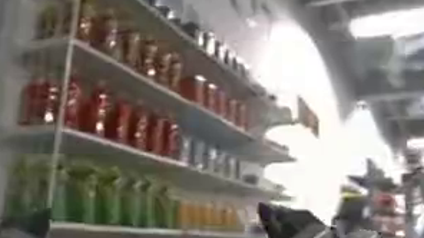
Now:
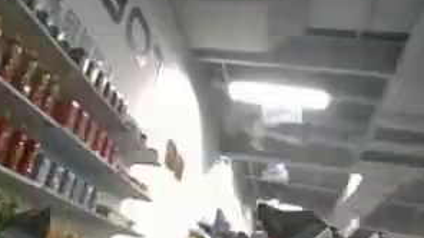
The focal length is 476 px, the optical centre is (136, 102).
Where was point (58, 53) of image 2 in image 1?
[172, 32]
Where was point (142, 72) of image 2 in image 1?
[254, 33]
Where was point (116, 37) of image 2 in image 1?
[221, 5]
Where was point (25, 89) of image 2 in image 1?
[150, 74]
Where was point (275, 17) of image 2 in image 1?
out of view
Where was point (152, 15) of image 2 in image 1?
out of view
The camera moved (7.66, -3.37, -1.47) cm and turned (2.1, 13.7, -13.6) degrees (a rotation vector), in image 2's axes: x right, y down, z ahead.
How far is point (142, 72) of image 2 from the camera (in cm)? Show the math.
Same point in image 1: (254, 33)
Lens distortion: small
Without the rotation = (254, 33) rotated by (-2.1, -13.7, 13.6) degrees = (149, 68)
Shift in x = 149 - 142 = 7 px, too small to triangulate
Depth: about 444.5 cm
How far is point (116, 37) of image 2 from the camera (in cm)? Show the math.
Same point in image 1: (221, 5)
Lens distortion: small
Without the rotation = (221, 5) rotated by (-2.1, -13.7, 13.6) degrees = (125, 33)
Shift in x = 125 - 116 = 9 px, too small to triangulate
Depth: about 383.8 cm
